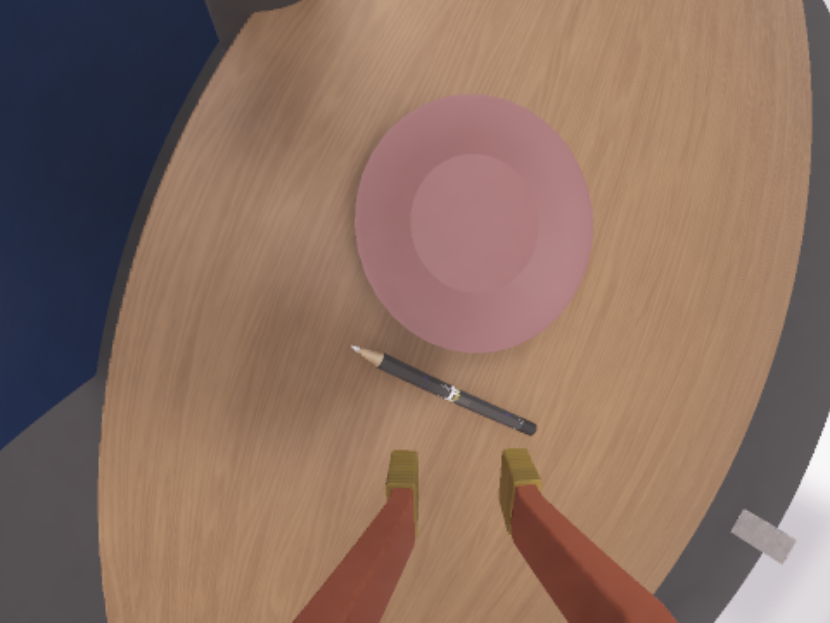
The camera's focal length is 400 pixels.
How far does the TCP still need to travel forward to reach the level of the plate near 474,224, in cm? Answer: 10.5 cm
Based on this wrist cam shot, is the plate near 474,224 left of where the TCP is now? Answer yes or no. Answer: no
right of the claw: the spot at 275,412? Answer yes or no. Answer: no
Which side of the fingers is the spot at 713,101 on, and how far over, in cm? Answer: 26.4 cm to the right
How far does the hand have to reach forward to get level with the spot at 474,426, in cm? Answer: 11.2 cm
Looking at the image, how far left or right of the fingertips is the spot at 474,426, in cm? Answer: 1.8 cm to the right
